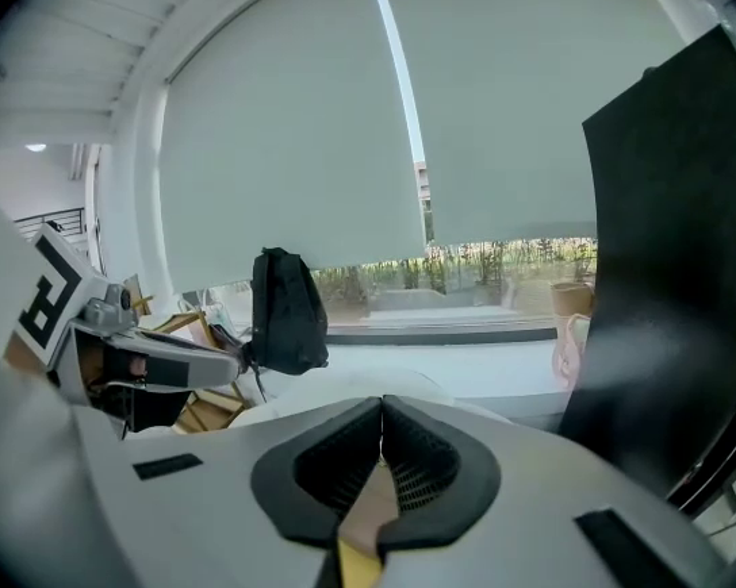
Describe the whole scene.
A pale gripper with black fingers fills the bottom of a wide-angle view, and another device with a black-and-white marker is at the left. A black backpack stands near a window with pale blinds, and plants are visible outside below them. A large dark panel takes up the right side.
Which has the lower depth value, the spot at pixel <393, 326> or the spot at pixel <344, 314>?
the spot at pixel <393, 326>
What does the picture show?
A gripper with black fingers points toward a window with pale blinds, with a black backpack in front of it.
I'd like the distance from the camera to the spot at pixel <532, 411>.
43.4 cm
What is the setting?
It is a bright indoor space beside a large window with the blinds mostly lowered.
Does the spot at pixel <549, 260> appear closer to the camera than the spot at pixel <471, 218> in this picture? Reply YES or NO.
NO
